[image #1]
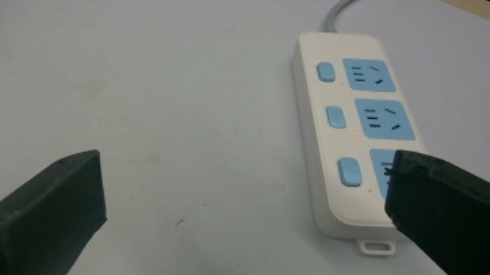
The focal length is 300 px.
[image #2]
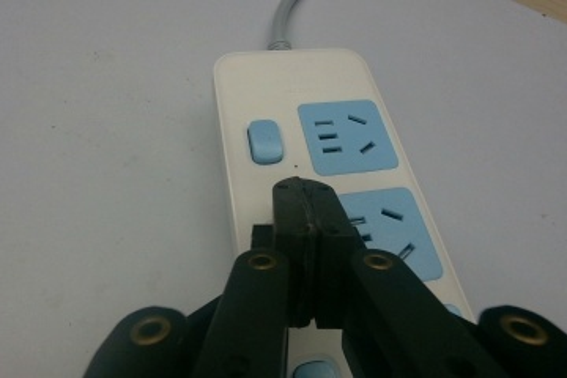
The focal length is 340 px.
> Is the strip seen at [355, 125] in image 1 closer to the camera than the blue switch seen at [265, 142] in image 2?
no
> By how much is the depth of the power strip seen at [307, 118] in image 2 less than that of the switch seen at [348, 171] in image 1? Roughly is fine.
0.04 m
